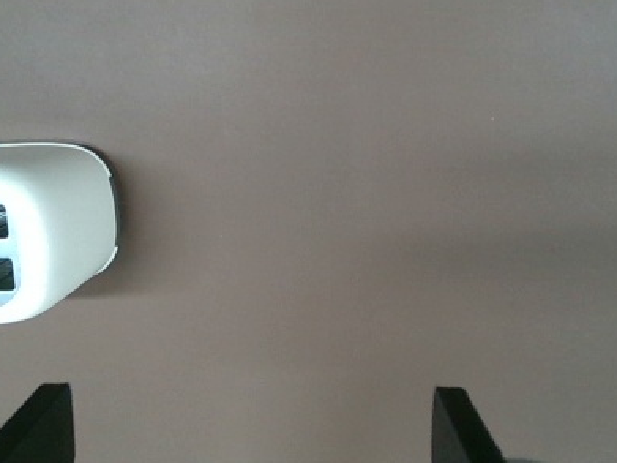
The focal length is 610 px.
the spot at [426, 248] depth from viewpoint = 0.612 m
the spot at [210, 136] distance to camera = 0.591 m
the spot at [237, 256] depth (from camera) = 0.618 m
